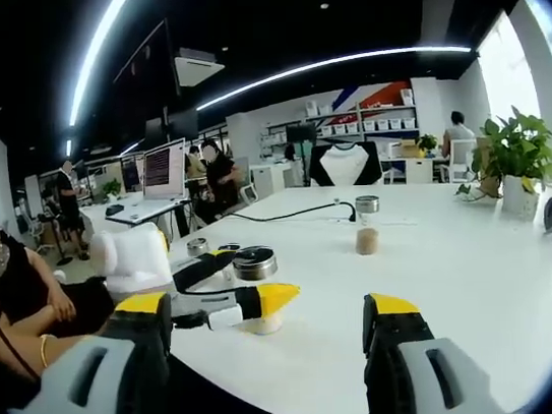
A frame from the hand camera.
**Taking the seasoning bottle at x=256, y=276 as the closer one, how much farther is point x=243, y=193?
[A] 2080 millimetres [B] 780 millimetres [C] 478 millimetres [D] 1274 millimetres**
A

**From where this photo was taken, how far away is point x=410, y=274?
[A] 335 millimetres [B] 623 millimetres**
A

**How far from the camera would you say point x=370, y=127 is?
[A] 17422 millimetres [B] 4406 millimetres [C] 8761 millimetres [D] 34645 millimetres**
B

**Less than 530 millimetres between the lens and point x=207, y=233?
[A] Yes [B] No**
B

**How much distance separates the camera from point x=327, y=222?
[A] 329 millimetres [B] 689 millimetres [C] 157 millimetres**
B

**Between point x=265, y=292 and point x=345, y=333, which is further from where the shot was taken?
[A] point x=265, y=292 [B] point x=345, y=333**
B

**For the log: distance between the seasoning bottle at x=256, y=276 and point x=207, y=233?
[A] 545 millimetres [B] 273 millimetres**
A

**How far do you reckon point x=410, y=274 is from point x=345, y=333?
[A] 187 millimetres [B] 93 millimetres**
A

